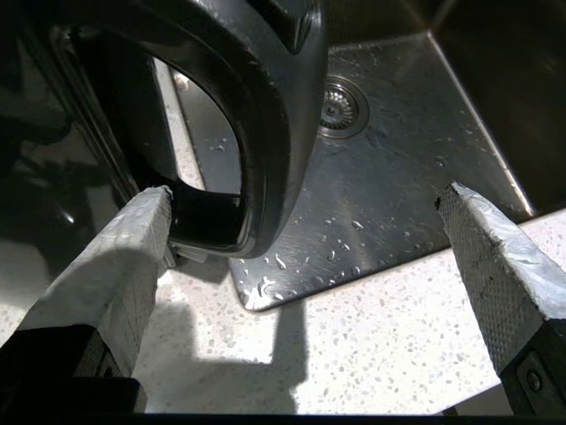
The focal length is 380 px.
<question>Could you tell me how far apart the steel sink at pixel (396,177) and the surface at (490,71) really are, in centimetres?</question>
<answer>21.9 cm.</answer>
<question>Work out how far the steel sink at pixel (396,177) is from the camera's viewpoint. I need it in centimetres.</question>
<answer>59.0 cm.</answer>
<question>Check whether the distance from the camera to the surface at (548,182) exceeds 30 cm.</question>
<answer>Yes.</answer>
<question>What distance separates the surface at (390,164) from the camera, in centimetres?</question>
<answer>59.6 cm.</answer>
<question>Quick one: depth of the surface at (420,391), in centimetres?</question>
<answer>27.0 cm.</answer>
